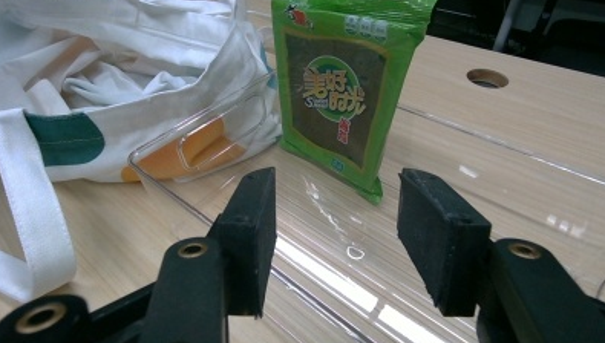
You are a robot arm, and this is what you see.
Query: I want to know how far the spot at pixel (153, 245) is from the pack at pixel (339, 89). In millimeters, please.
Result: 180 millimeters.
Query: Measured from the camera, is the spot at pixel (421, 307) farther than the spot at pixel (481, 271)? Yes or no?
Result: Yes.
Query: How much distance separates the camera from the pack at pixel (339, 89)? In millimeters, please.
Result: 235 millimeters.
